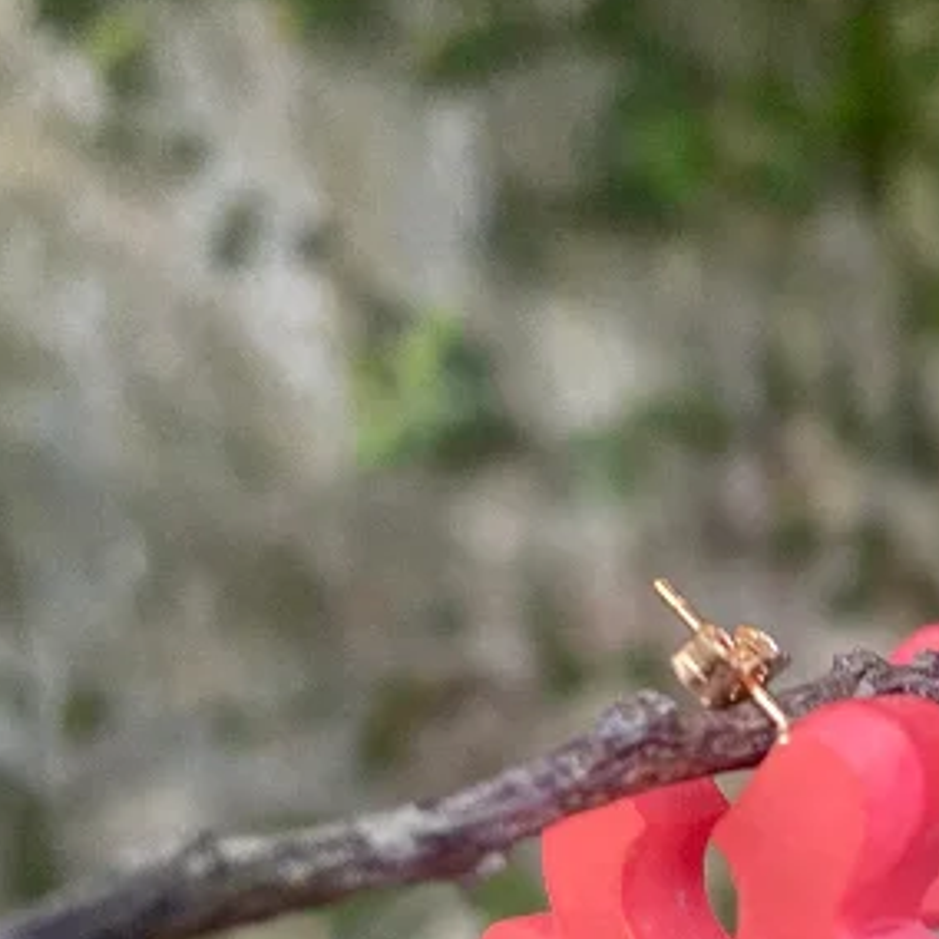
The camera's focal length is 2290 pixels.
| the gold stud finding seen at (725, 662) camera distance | 13.3 cm |
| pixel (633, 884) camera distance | 13.9 cm |
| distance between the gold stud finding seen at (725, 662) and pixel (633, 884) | 1.5 cm |
